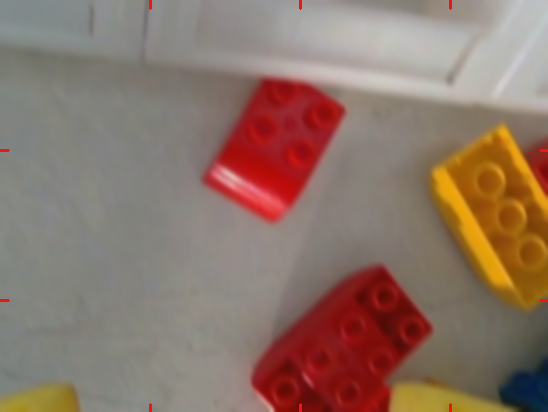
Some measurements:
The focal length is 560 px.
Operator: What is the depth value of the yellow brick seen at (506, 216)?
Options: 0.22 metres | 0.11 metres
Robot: 0.22 metres
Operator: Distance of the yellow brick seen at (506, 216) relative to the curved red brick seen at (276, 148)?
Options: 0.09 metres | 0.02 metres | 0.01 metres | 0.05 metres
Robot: 0.09 metres
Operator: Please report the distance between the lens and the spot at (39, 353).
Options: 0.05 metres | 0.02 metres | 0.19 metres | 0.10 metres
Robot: 0.19 metres
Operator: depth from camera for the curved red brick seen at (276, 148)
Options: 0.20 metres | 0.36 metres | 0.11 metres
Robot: 0.20 metres
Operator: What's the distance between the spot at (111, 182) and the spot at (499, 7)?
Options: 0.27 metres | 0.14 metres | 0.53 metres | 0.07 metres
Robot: 0.14 metres
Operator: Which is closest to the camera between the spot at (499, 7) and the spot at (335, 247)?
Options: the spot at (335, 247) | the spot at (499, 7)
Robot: the spot at (499, 7)
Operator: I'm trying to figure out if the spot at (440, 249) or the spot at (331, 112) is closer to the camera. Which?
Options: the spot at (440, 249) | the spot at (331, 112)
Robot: the spot at (331, 112)
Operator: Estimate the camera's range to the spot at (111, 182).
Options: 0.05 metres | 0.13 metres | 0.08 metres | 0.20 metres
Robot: 0.20 metres
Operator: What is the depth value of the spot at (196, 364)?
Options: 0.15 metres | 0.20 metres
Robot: 0.20 metres
